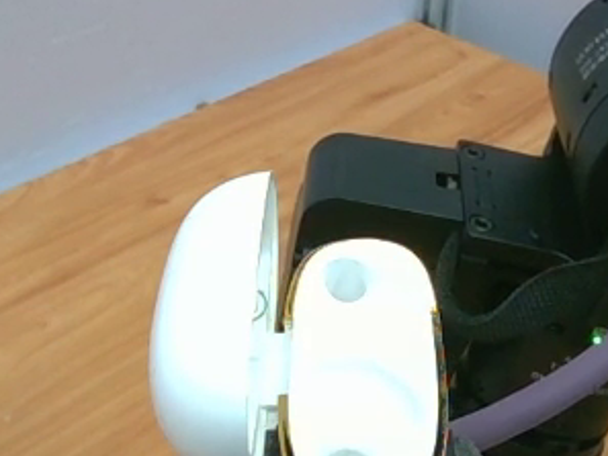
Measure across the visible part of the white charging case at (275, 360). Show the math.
Physical size ~ 4.2 cm
Opposite edges: (158, 296), (443, 453)
Size in pixels = sqrt((443 - 158)**2 + (453 - 296)**2) = 325 px
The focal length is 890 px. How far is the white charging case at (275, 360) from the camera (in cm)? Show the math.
Depth = focal length * physical size / size in pixels = 890 * 4.2 / 325 = 11.5 cm
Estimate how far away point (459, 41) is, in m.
0.894
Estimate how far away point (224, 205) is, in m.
0.122
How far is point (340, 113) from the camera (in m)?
0.772
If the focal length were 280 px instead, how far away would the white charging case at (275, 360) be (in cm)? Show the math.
Depth = focal length * physical size / size in pixels = 280 * 4.2 / 325 = 3.6 cm
